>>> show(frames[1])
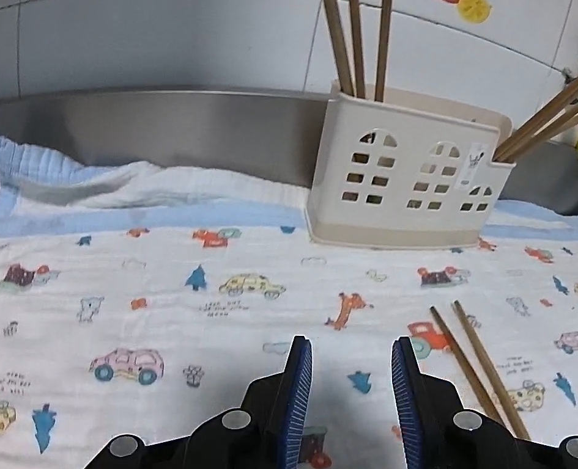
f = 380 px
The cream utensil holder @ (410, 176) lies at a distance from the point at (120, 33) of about 0.32 meters.
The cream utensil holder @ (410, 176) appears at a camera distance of 0.31 meters.
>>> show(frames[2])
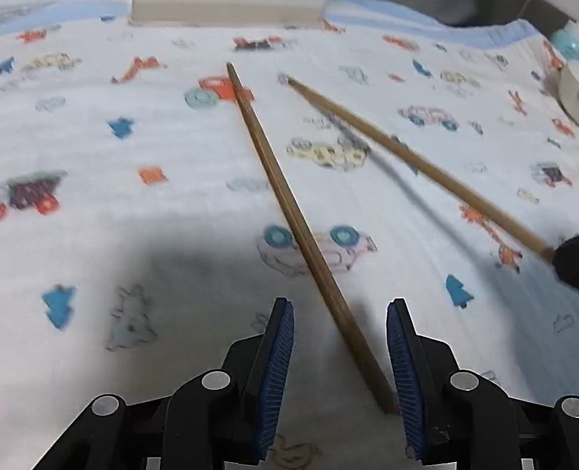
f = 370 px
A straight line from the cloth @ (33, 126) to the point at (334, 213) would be 0.19 meters long.
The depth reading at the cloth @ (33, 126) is 0.18 meters.
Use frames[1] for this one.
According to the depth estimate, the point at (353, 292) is 0.30 meters from the camera.
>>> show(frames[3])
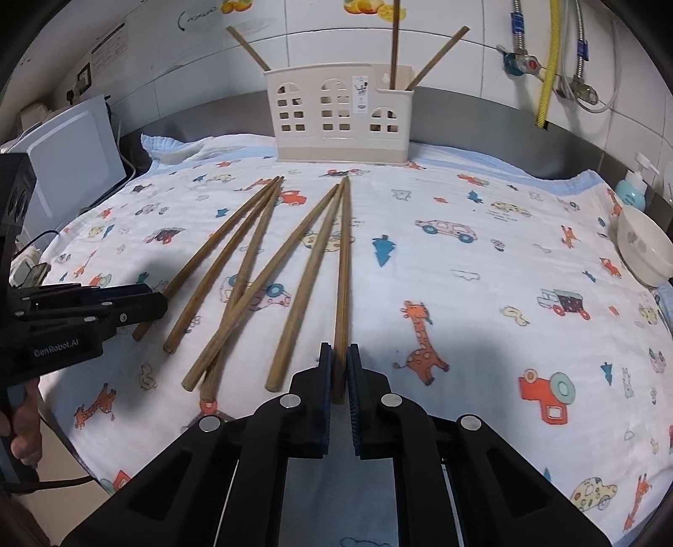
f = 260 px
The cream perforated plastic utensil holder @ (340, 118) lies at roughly 0.28 meters from the camera.
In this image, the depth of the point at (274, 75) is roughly 0.24 meters.
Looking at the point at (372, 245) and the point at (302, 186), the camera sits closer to the point at (372, 245).
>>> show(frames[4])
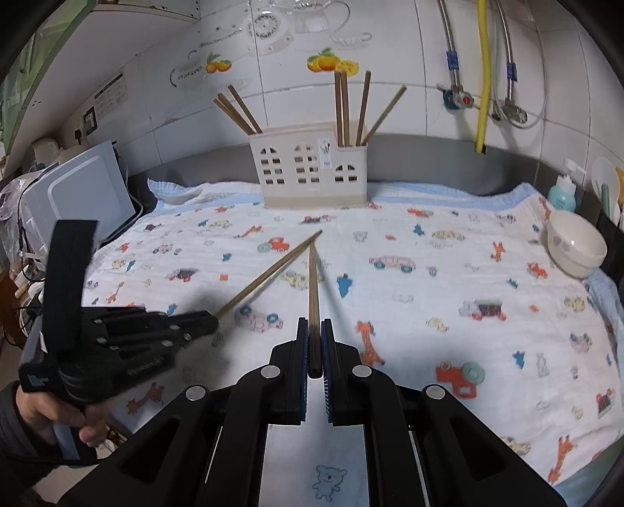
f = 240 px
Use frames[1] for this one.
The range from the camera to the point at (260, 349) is 0.24 meters.
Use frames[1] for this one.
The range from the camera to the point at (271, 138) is 0.38 meters.
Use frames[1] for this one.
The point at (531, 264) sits 0.37 meters from the camera.
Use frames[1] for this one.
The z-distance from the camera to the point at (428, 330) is 0.27 meters.
